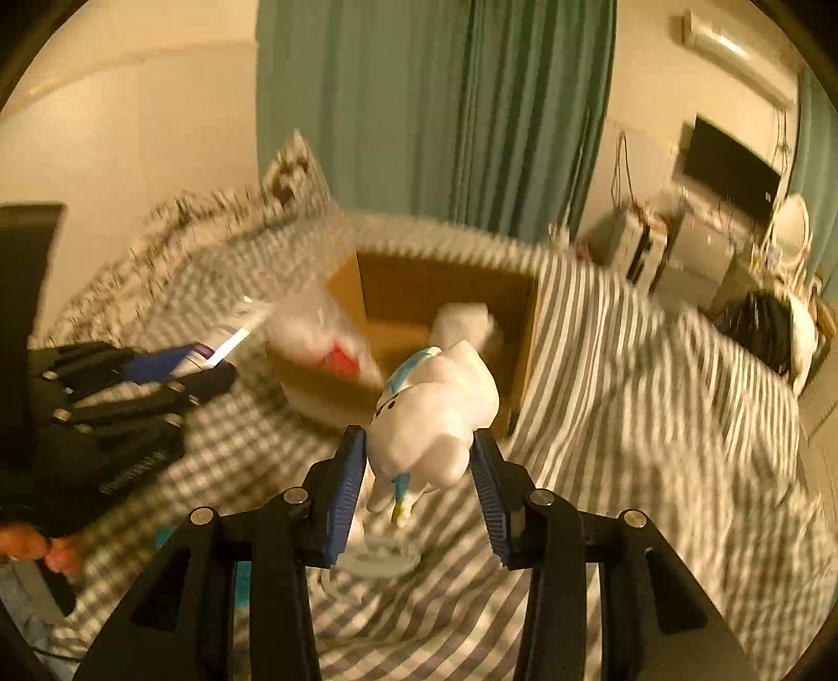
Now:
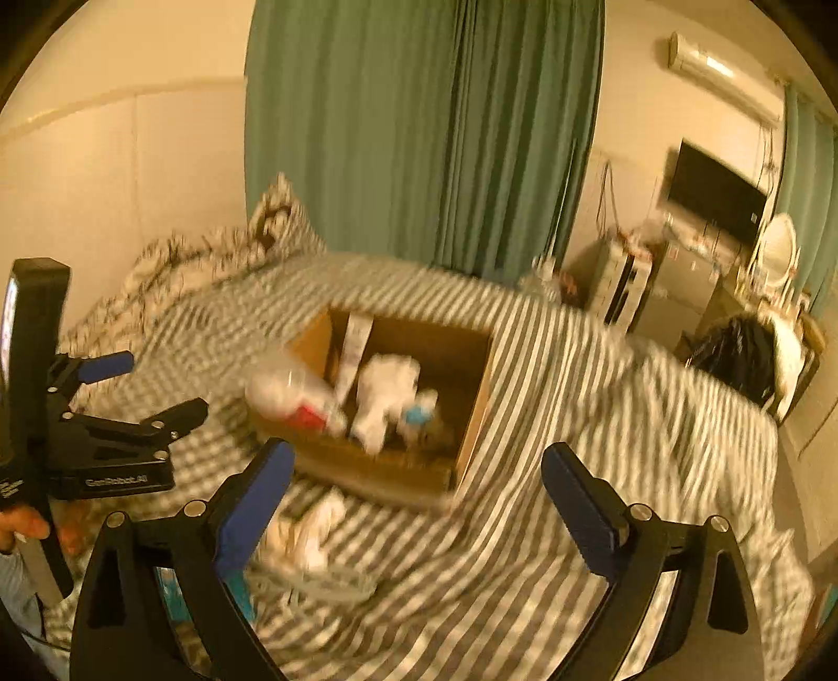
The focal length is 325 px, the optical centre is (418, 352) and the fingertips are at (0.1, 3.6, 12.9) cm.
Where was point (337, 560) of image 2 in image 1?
[374, 527]
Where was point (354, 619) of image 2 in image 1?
[398, 596]
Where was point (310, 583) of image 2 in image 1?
[344, 557]
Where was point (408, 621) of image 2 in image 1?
[467, 594]
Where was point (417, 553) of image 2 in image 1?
[465, 514]
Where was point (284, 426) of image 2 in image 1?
[313, 371]
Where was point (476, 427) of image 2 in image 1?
[526, 371]
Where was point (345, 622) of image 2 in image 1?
[386, 599]
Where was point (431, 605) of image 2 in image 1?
[488, 573]
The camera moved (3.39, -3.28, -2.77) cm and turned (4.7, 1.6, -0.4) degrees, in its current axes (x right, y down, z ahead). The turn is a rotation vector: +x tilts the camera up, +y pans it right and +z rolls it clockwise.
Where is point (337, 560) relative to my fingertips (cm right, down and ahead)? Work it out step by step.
Match in image 1: (374, 527)
Lens distortion: too large to triangulate
Depth ≈ 26.2 cm
Right of the camera ≈ -7.9 cm
Down from the camera ≈ 20.3 cm
From the fingertips = (right, down, depth) - fingertips = (-7.9, 20.3, 26.2) - (0.1, 3.6, 12.9) = (-8.0, 16.7, 13.3) cm
Between the fingers? no
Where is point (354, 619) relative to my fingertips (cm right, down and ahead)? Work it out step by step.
Match in image 1: (398, 596)
Lens distortion: too large to triangulate
Depth ≈ 20.3 cm
Right of the camera ≈ -5.5 cm
Down from the camera ≈ 23.0 cm
From the fingertips = (right, down, depth) - fingertips = (-5.5, 23.0, 20.3) - (0.1, 3.6, 12.9) = (-5.6, 19.4, 7.4) cm
Between the fingers? no
